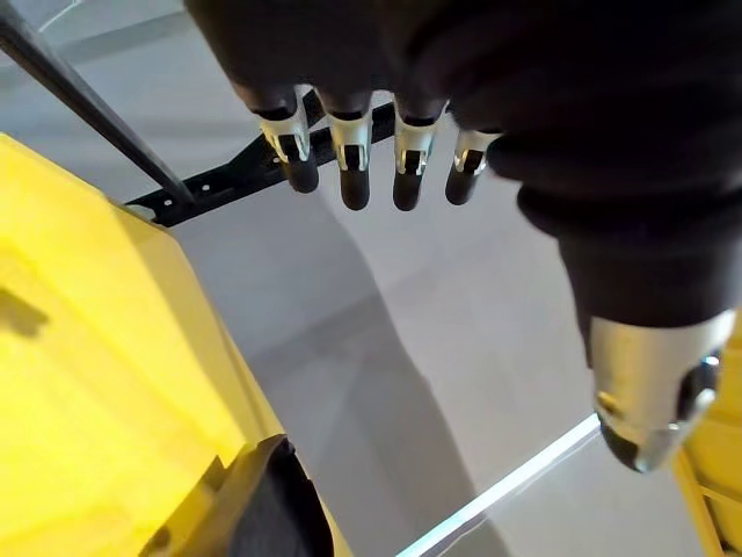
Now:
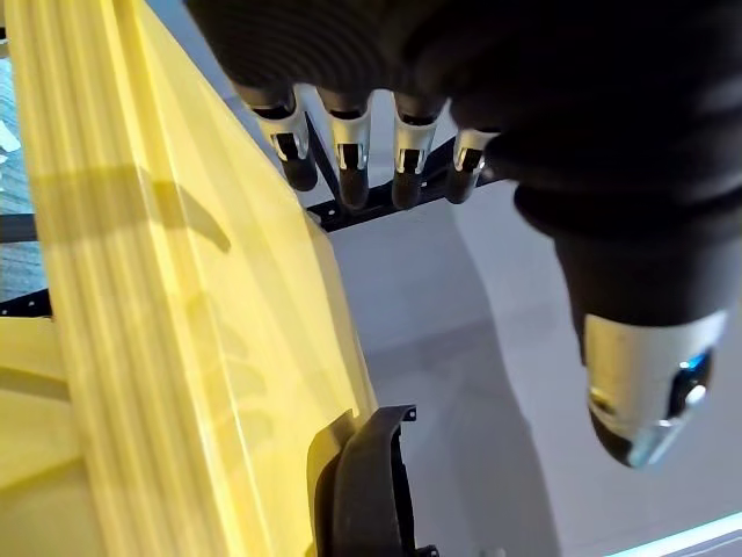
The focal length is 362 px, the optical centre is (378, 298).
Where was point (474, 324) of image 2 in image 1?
[364, 300]
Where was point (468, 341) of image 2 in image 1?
[360, 317]
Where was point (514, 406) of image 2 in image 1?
[411, 369]
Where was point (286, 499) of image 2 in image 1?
out of view
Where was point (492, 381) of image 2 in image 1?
[388, 350]
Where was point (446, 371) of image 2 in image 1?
[344, 351]
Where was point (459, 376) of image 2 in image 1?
[357, 353]
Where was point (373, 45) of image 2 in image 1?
on the gripper
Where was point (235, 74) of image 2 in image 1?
on the gripper
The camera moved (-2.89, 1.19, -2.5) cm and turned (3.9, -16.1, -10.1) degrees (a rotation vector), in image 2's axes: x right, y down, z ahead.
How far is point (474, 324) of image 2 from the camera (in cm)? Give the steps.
Match in image 1: (364, 300)
Lens distortion: small
With the camera's turn undone = (364, 300) rotated by (-3.9, 16.1, 10.1) degrees = (465, 332)
Parallax in x = 465 − 474 = -9 px, too small to triangulate
Estimated depth ≈ 76.6 cm
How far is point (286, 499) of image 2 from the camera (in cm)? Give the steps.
Match in image 1: out of view, so can't triangulate
Estimated depth ≈ 14.2 cm
